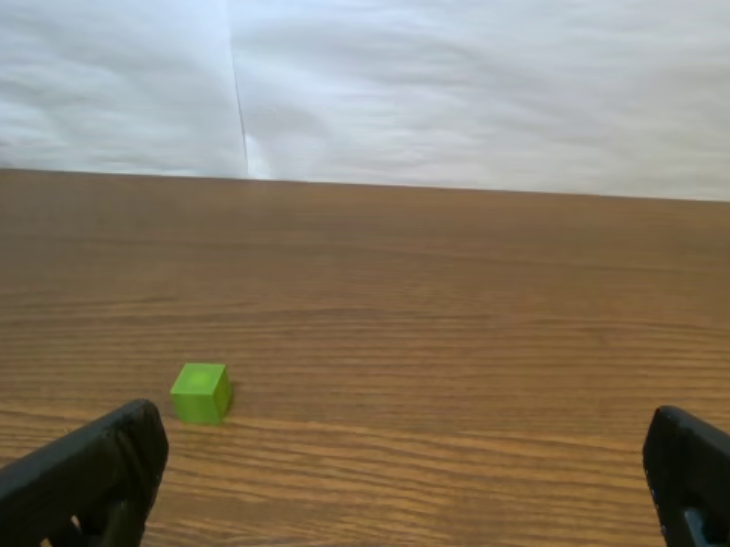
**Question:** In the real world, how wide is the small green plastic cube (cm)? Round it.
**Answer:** 4 cm

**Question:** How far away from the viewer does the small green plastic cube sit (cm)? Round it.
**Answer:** 30 cm

